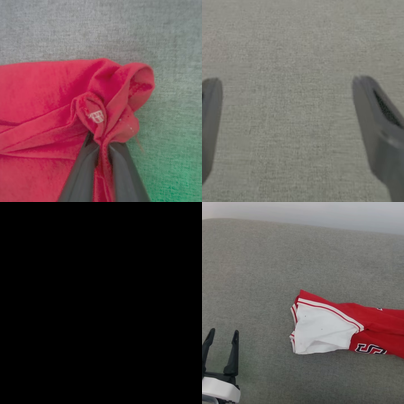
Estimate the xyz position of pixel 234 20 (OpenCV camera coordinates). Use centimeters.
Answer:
(-8.1, -9.6, 37.8)

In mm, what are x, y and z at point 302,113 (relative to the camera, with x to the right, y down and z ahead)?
(-1, 9, 264)

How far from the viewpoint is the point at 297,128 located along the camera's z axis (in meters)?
0.255

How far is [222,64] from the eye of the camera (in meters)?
0.313

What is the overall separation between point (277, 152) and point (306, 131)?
2.6cm

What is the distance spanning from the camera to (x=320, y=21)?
1.202ft

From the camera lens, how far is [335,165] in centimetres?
23.4

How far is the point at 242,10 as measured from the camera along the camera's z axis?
39.9 cm

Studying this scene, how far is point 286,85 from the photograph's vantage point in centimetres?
28.8

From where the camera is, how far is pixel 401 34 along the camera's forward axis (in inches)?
13.32

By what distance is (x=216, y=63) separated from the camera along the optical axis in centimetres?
31.5

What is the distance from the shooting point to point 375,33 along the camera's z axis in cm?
34.1

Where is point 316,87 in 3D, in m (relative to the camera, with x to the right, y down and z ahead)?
(0.012, -0.013, 0.285)
